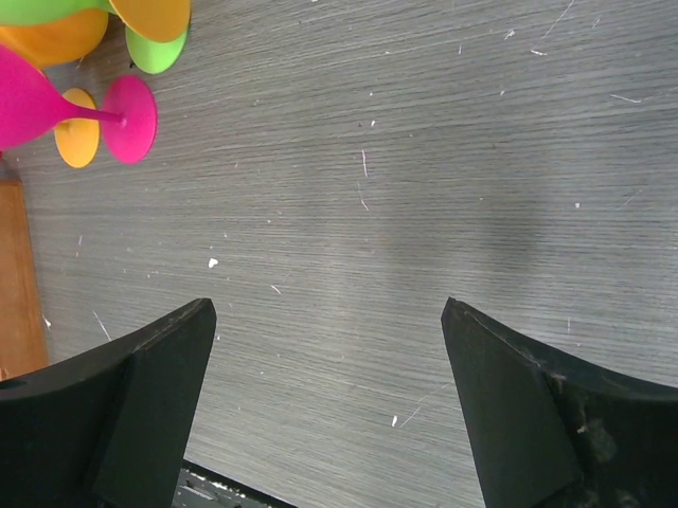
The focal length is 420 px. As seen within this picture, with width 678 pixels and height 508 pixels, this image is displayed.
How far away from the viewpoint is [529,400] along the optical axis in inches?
3.32

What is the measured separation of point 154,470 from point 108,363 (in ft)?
0.110

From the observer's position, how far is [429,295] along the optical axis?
0.836 feet

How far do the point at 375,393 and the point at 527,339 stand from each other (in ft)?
0.633

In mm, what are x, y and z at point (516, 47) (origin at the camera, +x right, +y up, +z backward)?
(96, 111, -215)

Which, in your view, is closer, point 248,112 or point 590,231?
point 590,231

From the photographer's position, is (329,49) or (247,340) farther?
(247,340)

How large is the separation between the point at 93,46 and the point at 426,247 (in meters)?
0.326

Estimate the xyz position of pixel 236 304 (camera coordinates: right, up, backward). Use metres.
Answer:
(-0.077, -0.036, -0.331)

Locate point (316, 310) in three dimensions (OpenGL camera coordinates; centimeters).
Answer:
(-1.2, -3.7, -29.6)

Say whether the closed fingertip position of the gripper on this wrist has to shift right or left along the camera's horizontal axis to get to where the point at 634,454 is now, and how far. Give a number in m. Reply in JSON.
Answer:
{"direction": "right", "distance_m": 0.044}

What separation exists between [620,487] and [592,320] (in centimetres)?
17.8

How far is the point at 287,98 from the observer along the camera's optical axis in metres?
0.285

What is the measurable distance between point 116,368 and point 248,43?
27.5 centimetres

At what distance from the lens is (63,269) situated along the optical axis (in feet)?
1.465

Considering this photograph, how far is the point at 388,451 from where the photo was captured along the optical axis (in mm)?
282

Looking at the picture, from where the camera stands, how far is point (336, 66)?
265 millimetres

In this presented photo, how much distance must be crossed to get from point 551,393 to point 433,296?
17.9 centimetres

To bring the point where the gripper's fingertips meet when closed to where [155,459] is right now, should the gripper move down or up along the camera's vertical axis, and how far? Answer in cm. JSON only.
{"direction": "down", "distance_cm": 3.2}

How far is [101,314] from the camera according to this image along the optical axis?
16.66 inches

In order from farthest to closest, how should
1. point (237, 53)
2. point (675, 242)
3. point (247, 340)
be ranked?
point (247, 340) > point (237, 53) > point (675, 242)

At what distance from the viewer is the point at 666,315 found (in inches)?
7.83

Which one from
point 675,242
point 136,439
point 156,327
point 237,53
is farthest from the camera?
point 237,53

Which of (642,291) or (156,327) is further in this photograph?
(642,291)

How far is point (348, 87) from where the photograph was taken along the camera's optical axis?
0.864 ft

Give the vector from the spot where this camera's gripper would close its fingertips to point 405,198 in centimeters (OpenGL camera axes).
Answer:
(4.6, 5.5, -10.5)

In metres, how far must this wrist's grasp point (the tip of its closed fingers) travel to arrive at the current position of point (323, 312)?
0.145
